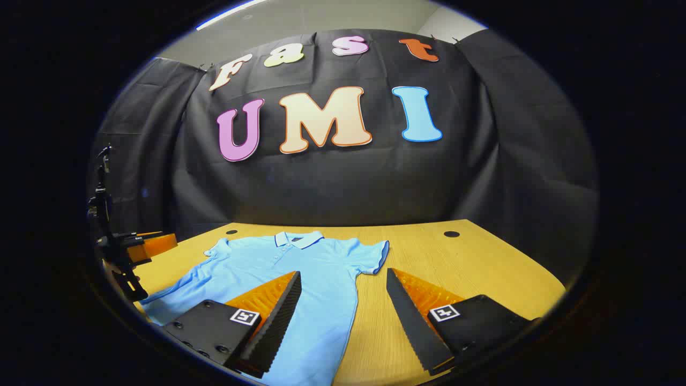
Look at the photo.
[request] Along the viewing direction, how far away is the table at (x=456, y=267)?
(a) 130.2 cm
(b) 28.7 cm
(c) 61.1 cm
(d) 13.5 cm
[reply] (b) 28.7 cm
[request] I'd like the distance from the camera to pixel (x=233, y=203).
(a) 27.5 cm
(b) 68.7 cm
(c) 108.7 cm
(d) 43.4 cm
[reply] (b) 68.7 cm
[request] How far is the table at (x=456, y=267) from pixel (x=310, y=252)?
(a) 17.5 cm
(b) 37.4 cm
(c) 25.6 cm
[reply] (b) 37.4 cm
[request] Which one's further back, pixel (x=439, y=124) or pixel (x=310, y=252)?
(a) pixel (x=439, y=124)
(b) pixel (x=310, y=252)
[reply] (a) pixel (x=439, y=124)
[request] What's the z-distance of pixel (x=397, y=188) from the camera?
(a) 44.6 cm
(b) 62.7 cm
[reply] (b) 62.7 cm
